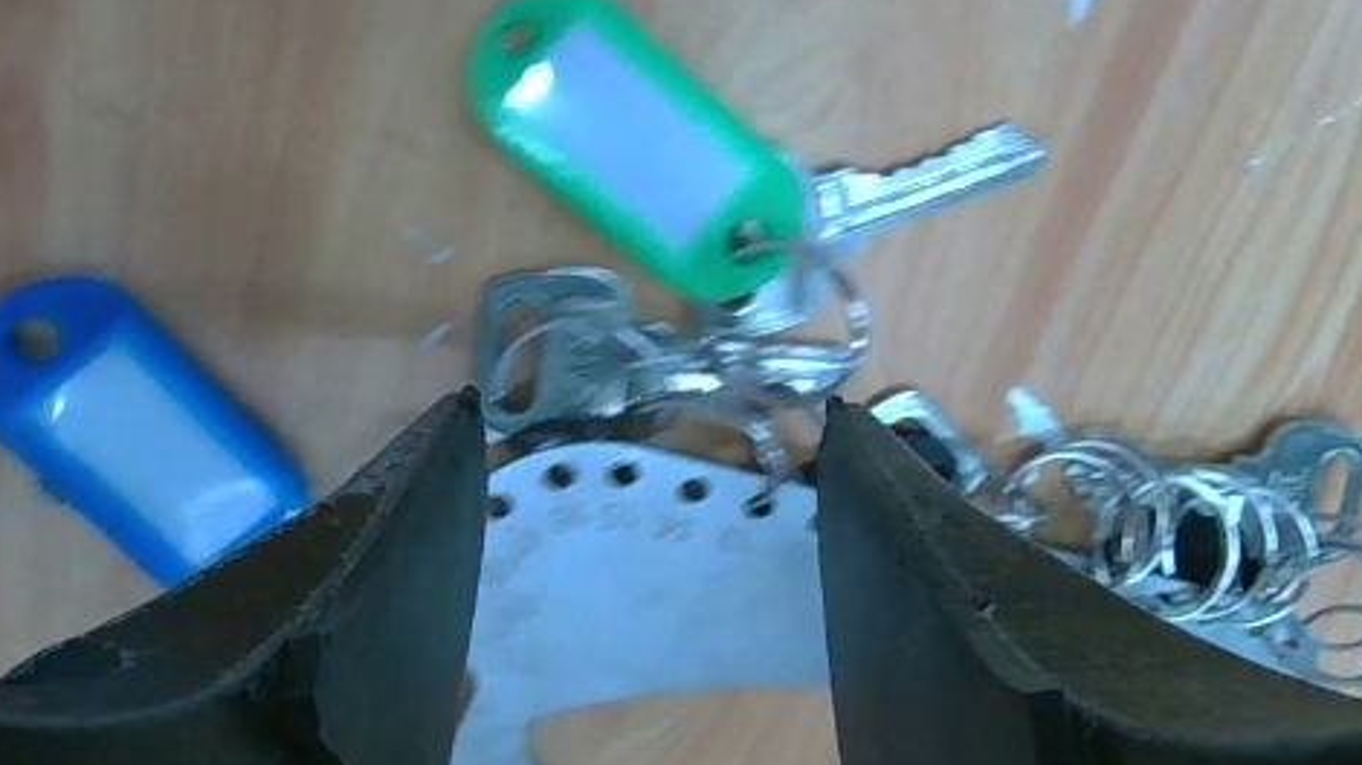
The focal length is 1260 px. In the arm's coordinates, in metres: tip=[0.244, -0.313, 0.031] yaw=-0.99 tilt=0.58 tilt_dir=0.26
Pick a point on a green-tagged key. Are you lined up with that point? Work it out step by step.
Green-tagged key: pixel (592, 105)
Spot straight below the gripper: (623, 361)
Error right in the picture ≈ -0.004 m
Error up in the picture ≈ 0.035 m
Picture right, in the arm's axes = (cos(yaw), sin(yaw)) = (cos(-0.99), sin(-0.99)) = (0.549, -0.836)
Picture up, in the arm's axes = (-sin(yaw), cos(yaw)) = (0.836, 0.549)
Move = error right × picture right + error up × picture up = -0.004 × (0.549, -0.836) + 0.035 × (0.836, 0.549) = (0.027, 0.023) m
New position = tip + move = (0.244, -0.313) + (0.027, 0.023) = (0.271, -0.290) m
Distance to move = √(0.027² + 0.023²) = 0.035 m
Lined up (within 0.02 m)? 0.035 ≥ 0.02, so no
